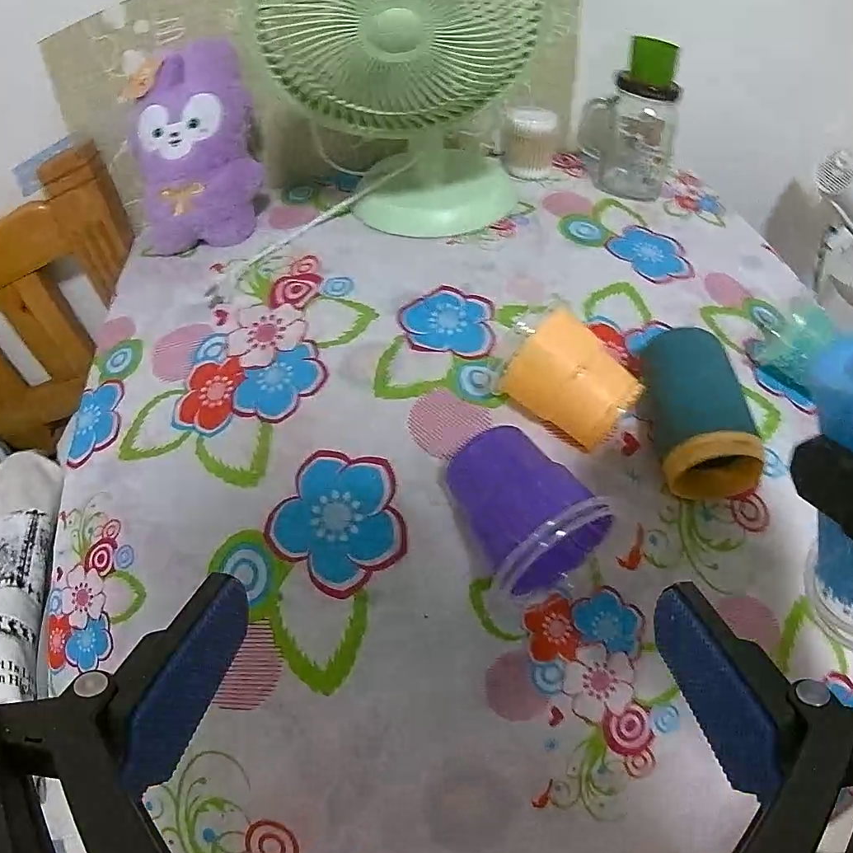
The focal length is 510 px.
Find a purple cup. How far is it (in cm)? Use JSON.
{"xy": [536, 523], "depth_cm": 22.0}
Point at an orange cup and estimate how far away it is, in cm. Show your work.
Position in the image: (559, 375)
Opposite edges: (532, 413), (596, 337)
Apparent size = √((596 - 532)² + (413 - 337)²) = 99 px
Physical size ≈ 6.1 cm
Distance = focal length × physical size / apparent size = 510 × 6.1 / 99 = 31.4 cm
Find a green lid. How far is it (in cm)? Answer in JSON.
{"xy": [650, 54], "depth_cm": 36.9}
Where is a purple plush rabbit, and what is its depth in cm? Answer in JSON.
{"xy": [202, 174], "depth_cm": 40.2}
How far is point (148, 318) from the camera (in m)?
0.409
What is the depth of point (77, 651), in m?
0.241
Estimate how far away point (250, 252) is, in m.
0.458
